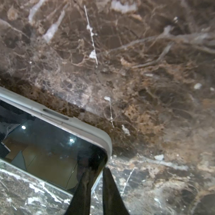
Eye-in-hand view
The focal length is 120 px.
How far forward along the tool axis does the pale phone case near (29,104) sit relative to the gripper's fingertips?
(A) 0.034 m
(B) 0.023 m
(B) 0.023 m
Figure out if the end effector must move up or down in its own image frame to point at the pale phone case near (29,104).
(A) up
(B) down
(A) up
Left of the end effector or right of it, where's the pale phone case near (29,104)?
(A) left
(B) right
(A) left
